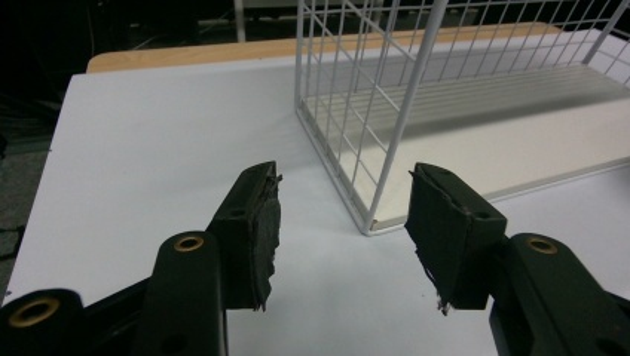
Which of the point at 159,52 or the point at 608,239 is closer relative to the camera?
the point at 608,239

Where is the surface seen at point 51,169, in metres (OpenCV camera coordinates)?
(-0.203, -0.007, 0.246)

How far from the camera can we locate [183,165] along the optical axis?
25.9cm

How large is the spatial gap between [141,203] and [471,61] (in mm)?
398

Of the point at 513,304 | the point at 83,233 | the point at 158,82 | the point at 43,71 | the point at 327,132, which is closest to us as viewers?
the point at 513,304

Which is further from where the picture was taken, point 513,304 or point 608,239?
point 608,239

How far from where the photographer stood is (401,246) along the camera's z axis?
21.8cm

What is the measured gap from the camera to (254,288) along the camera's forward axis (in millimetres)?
79

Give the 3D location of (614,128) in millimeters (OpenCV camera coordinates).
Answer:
(293, -49, 314)

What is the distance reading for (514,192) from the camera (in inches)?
10.01

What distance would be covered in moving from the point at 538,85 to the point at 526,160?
6.03 inches

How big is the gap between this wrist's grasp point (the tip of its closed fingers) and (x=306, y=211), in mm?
123

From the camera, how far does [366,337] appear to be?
17.5cm

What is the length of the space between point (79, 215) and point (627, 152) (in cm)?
45.2

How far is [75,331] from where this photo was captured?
0.054 meters

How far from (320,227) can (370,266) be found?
0.043 metres

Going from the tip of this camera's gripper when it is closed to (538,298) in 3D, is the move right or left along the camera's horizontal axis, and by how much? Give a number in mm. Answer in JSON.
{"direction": "right", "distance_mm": 29}

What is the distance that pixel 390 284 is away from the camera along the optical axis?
19.9 centimetres

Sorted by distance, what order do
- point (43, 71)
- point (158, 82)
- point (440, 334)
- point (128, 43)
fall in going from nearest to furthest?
1. point (440, 334)
2. point (158, 82)
3. point (43, 71)
4. point (128, 43)

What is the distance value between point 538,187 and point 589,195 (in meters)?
0.047

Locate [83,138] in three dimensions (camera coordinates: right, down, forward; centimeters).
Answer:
(-19.7, -3.4, 27.3)

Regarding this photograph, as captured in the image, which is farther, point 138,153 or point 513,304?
point 138,153

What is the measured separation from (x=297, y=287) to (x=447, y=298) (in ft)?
0.408

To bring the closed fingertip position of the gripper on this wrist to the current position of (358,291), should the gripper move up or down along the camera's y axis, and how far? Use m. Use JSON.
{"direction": "down", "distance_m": 0.061}

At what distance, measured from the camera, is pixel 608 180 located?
28.1 centimetres

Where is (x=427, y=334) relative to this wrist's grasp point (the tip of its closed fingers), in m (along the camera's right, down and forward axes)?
(0.053, 0.080, 0.065)

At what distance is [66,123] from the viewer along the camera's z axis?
285 millimetres
